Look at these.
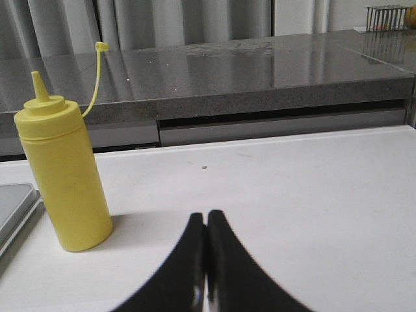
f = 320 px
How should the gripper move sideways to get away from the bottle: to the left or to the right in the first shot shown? right
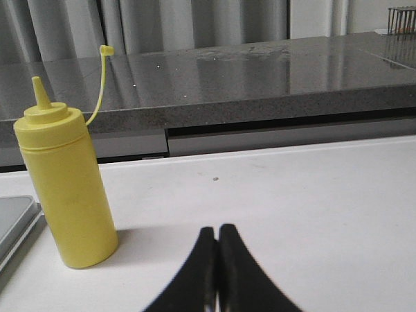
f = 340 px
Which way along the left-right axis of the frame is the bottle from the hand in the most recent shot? left
